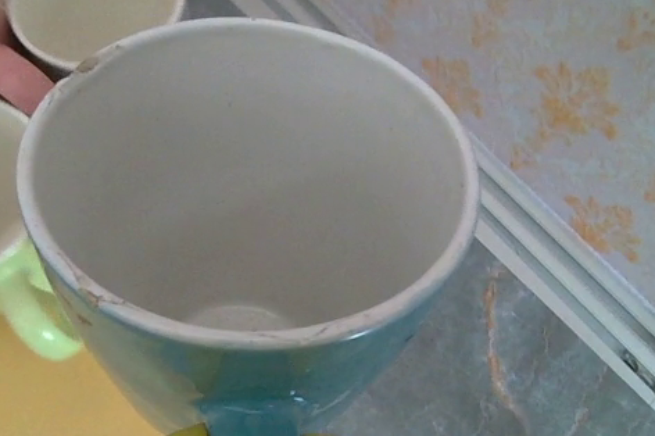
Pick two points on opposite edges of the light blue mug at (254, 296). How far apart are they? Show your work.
True span: about 6.9 cm
Opposite edges: (18, 184), (391, 361)
Span in pixels = sqrt((391 - 18)^2 + (361 - 184)^2) = 413 px
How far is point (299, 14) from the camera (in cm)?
41.5
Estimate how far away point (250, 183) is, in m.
0.142
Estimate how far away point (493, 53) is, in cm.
34.0
